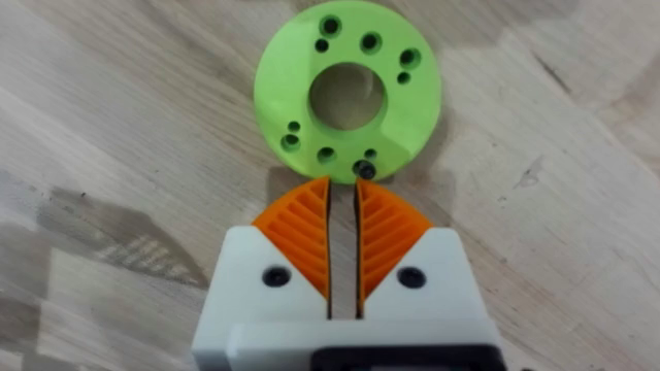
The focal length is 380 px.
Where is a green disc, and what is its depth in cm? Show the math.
Pixel: (344, 31)
Edge pixels: (255, 92), (439, 92)
Apparent size = 439 − 255 = 184 px
Actual size ≈ 8.7 cm
Distance from the camera = focal length × actual size / apparent size = 380 × 8.7 / 184 = 18.0 cm
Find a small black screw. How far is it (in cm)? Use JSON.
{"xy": [410, 276], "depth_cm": 13.4}
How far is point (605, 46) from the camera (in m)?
0.19
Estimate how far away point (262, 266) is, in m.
0.15
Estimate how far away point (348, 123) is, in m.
0.20
